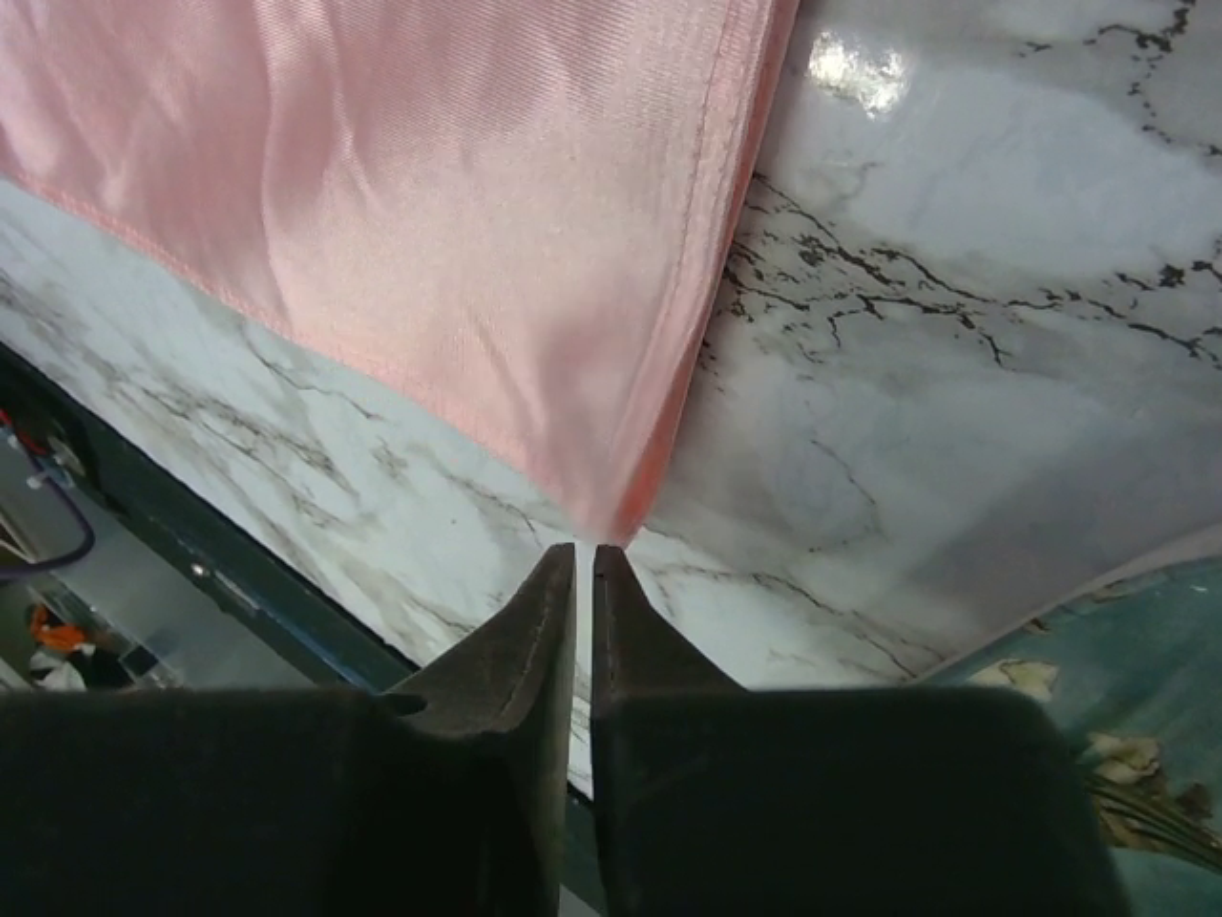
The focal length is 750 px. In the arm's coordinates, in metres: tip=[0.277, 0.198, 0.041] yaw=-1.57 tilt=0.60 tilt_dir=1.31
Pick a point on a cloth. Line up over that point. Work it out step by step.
Cloth: at (478, 199)
Spot straight below the gripper: (640, 499)
Offset right in the picture ~ -0.036 m
Offset up in the picture ~ 0.059 m
Picture right, in the arm's axes = (cos(yaw), sin(yaw)) = (cos(-1.57), sin(-1.57)) = (0.001, -1.000)
Picture up, in the arm's axes = (-sin(yaw), cos(yaw)) = (1.000, 0.001)
Move = offset right * picture right + offset up * picture up = -0.036 * (0.001, -1.000) + 0.059 * (1.000, 0.001) = (0.059, 0.036) m
Target = tip + move = (0.277, 0.198) + (0.059, 0.036) = (0.336, 0.234) m
Distance to move = sqrt(0.059**2 + 0.036**2) = 0.069 m
Lined up to begin with (within 0.02 m)? 0.069 >= 0.02, so no
